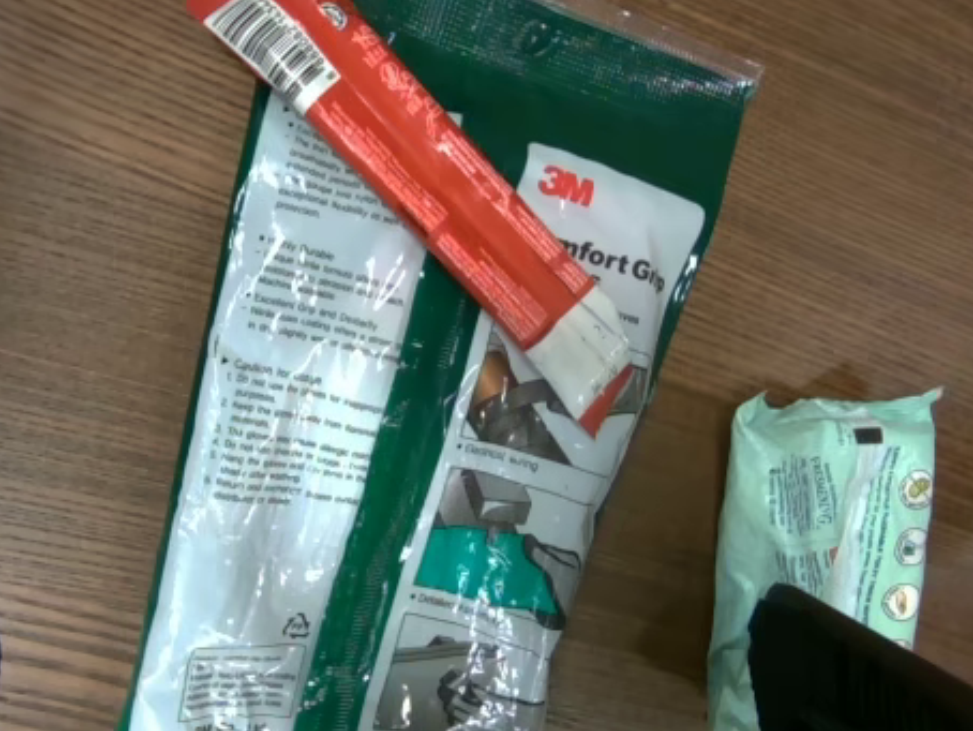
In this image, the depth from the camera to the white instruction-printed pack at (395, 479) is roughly 20.0 cm.
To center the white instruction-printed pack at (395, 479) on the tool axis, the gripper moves 0.2 cm to the right and 4.0 cm down.
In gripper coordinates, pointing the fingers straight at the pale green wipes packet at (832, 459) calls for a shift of 13.3 cm to the right and 3.9 cm down.
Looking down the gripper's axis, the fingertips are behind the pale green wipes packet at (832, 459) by 10.5 cm.
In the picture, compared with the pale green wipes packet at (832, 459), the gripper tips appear lower.
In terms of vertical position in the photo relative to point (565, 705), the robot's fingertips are further up.
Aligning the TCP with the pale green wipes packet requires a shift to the right.
